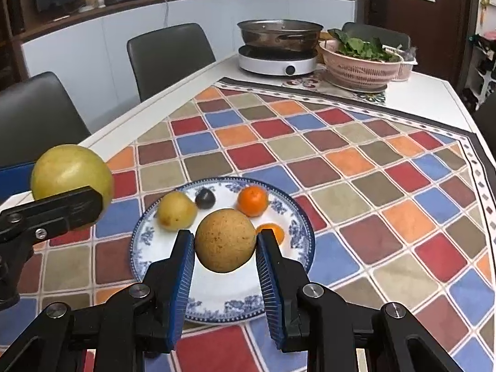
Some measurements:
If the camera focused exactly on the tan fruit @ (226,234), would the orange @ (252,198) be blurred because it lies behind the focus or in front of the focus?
Behind the focus

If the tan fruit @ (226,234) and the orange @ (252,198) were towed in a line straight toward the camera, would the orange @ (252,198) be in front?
No

